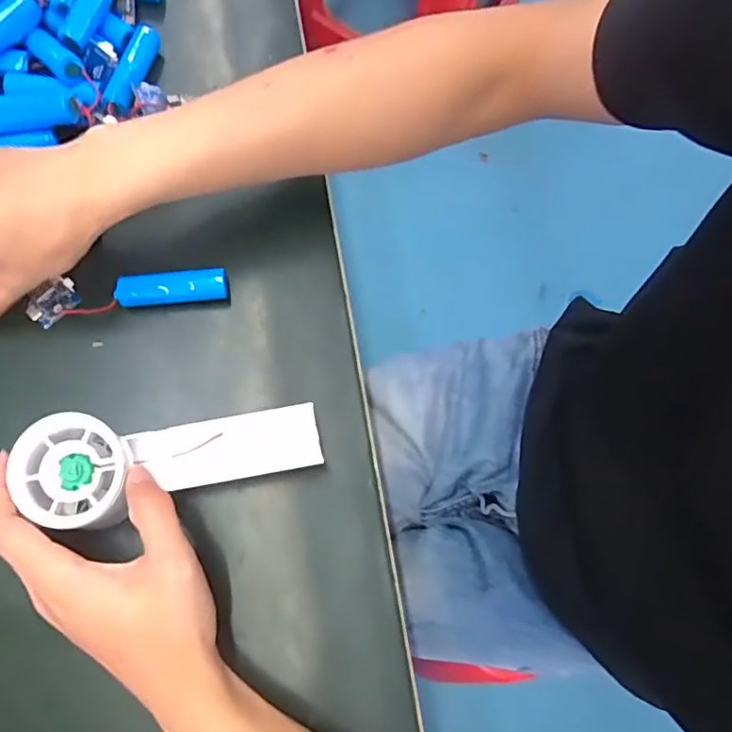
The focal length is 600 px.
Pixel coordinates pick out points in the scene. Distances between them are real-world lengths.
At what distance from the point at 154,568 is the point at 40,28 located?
0.37 m

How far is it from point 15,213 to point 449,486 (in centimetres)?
36.4

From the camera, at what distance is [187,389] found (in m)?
0.36

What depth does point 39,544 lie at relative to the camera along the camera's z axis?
0.866 ft

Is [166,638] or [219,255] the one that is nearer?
[166,638]

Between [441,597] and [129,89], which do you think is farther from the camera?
[441,597]

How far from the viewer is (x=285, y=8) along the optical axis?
443mm

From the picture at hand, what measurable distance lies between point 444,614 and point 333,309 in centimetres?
27.7

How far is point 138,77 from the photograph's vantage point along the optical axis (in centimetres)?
39.8

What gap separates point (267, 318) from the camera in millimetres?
374

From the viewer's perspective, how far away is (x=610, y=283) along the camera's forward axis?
118.4 cm

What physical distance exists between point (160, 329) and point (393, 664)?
244 mm

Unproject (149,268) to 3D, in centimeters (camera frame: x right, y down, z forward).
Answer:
(-14.2, -6.3, 38.1)

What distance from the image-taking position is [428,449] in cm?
48.6

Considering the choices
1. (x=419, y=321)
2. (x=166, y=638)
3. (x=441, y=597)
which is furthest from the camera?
(x=419, y=321)

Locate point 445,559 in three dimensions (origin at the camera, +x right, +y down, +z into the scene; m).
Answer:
(0.063, 0.159, 0.488)

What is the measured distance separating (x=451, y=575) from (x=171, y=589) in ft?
0.90

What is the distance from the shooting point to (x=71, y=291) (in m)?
0.36

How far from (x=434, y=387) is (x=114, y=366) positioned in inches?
10.10

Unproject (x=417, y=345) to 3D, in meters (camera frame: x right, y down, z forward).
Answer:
(0.098, -0.038, 1.203)

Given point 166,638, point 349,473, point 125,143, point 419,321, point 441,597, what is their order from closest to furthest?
point 166,638
point 125,143
point 349,473
point 441,597
point 419,321

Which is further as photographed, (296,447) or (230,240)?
(230,240)

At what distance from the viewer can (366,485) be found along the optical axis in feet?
1.16
